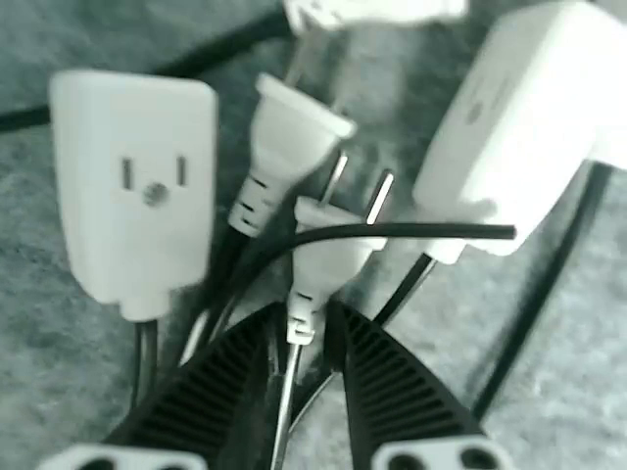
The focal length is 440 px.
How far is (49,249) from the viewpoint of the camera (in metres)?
0.118

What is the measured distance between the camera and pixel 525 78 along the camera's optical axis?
0.089 meters

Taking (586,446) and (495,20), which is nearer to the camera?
(495,20)

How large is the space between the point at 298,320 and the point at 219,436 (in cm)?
4.6

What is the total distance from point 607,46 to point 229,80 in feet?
0.270

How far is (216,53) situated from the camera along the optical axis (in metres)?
0.106

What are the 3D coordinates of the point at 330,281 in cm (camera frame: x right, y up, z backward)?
(0.2, -1.2, -12.0)

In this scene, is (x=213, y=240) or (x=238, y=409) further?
(x=213, y=240)

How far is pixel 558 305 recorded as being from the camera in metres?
0.120

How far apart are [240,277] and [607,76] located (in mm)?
98

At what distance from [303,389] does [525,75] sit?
102 millimetres

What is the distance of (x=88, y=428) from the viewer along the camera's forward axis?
0.133 metres

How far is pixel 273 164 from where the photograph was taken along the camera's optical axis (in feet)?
0.363

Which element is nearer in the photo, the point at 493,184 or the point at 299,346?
the point at 493,184

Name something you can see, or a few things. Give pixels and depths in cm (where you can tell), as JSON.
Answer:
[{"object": "two-prong plug", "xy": [338, 246], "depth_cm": 11.6}, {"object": "white block", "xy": [529, 117], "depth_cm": 9.0}, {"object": "outlet socket", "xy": [132, 187]}]

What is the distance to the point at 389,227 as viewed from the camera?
0.104m

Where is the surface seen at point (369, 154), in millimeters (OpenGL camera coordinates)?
(12, 21, -114)

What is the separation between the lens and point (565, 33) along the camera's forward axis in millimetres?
86
